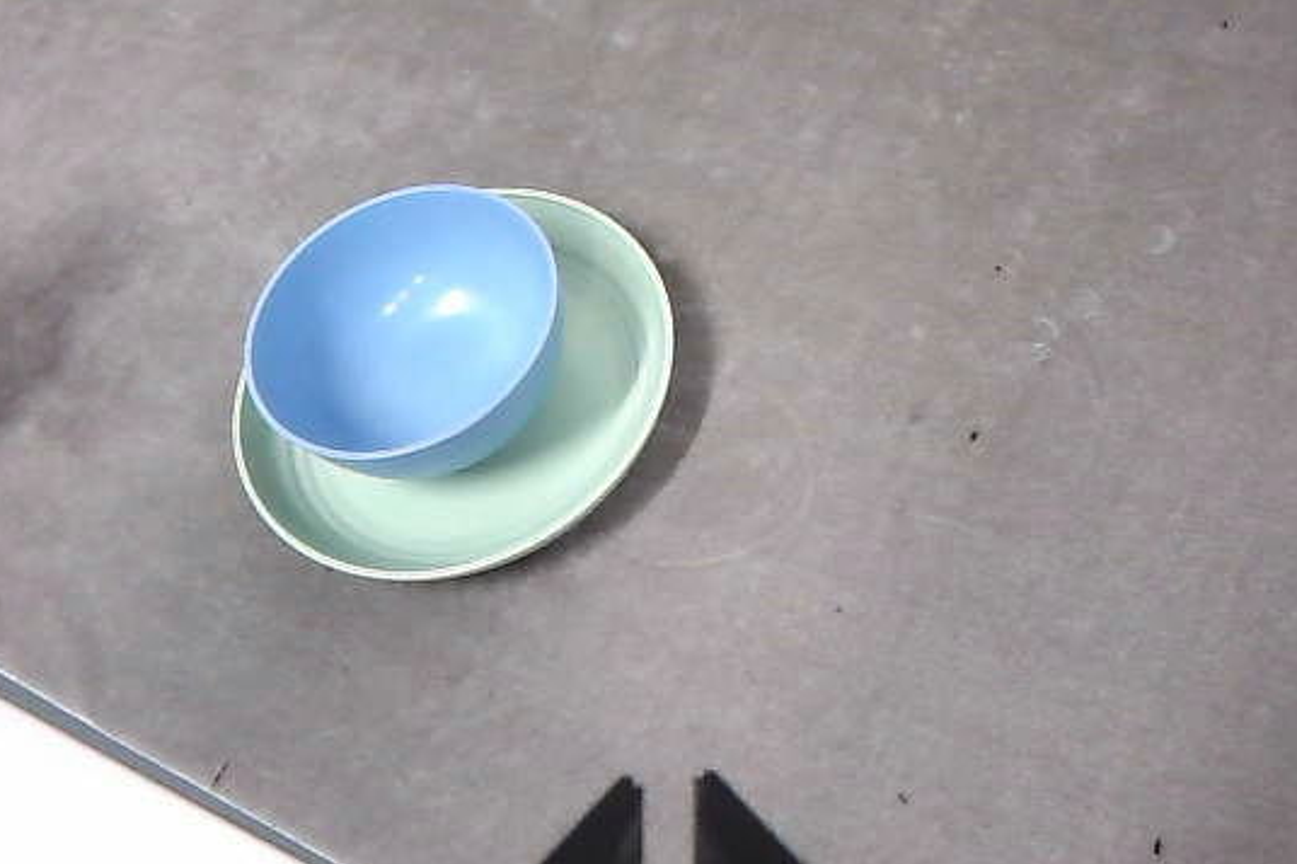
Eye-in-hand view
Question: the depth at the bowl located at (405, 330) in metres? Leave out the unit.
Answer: 0.493

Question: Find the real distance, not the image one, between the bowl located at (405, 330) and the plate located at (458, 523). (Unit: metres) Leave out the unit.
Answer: 0.101

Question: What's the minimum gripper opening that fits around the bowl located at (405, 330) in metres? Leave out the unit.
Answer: 0.132

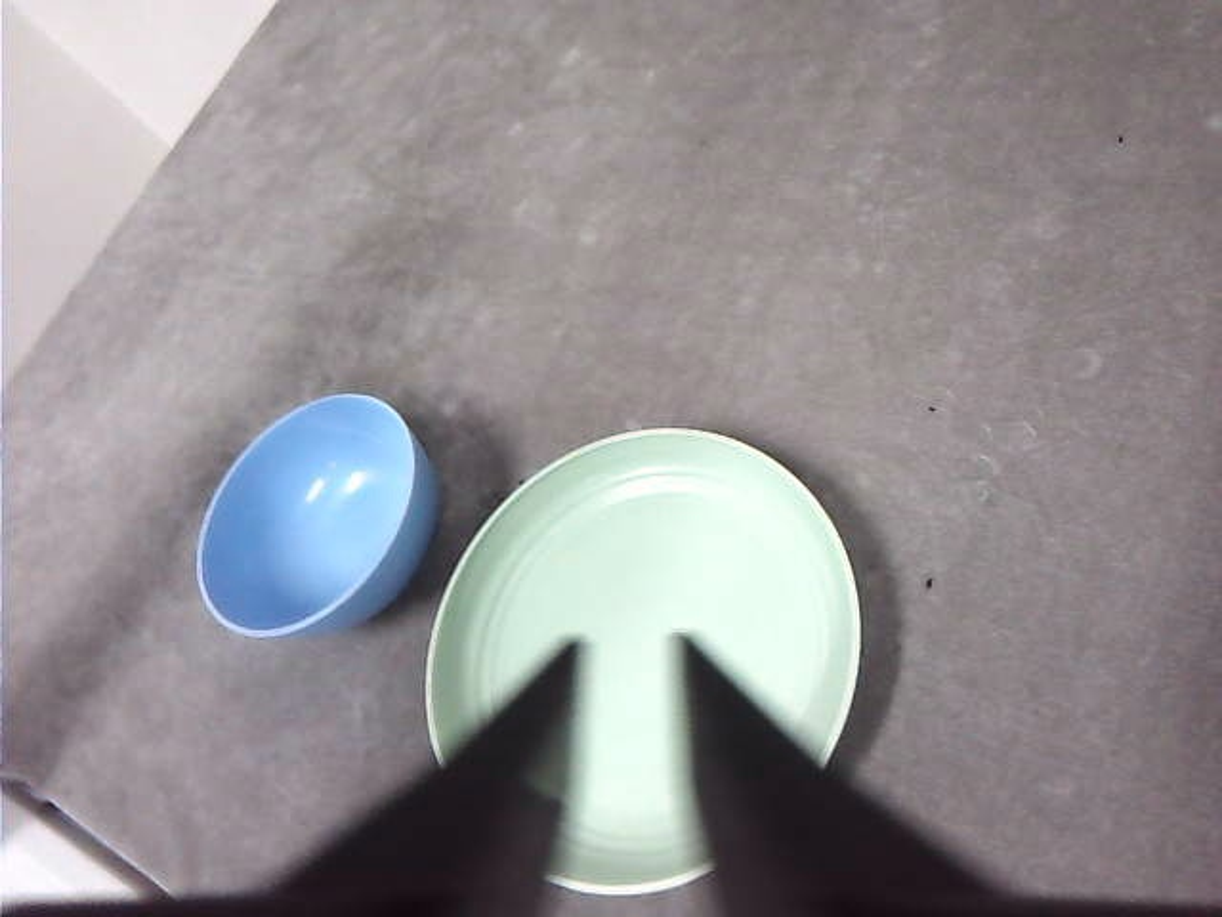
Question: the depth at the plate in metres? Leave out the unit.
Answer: 0.414

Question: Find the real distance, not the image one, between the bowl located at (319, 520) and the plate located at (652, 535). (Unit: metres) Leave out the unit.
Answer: 0.204

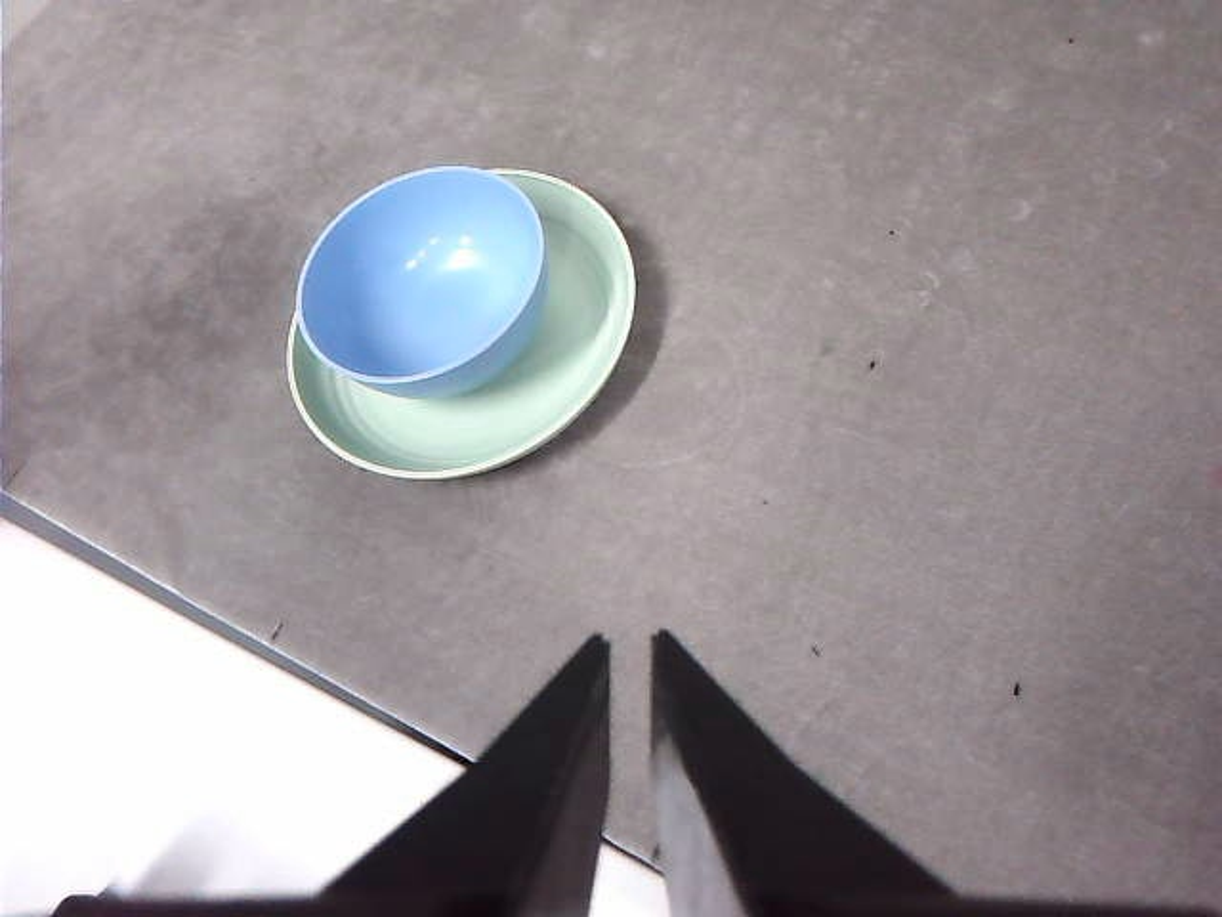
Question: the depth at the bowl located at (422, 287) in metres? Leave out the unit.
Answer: 0.492

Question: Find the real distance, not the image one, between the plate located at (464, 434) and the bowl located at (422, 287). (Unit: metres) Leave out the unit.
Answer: 0.097

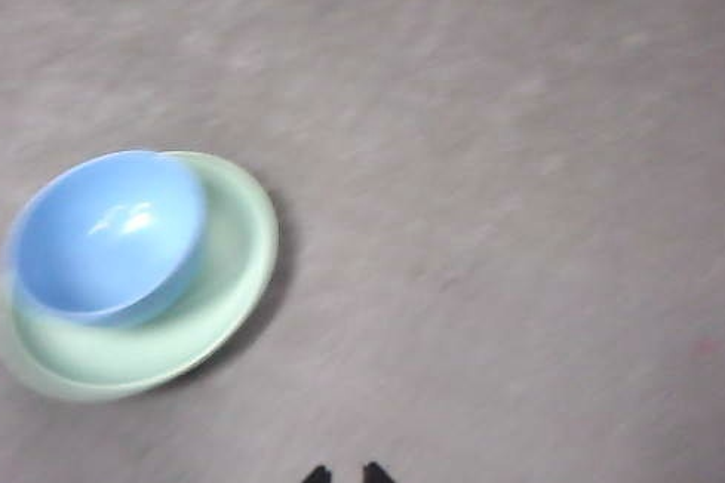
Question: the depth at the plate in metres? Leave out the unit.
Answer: 0.468

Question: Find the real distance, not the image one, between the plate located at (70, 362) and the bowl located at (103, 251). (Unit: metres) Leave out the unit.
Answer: 0.086

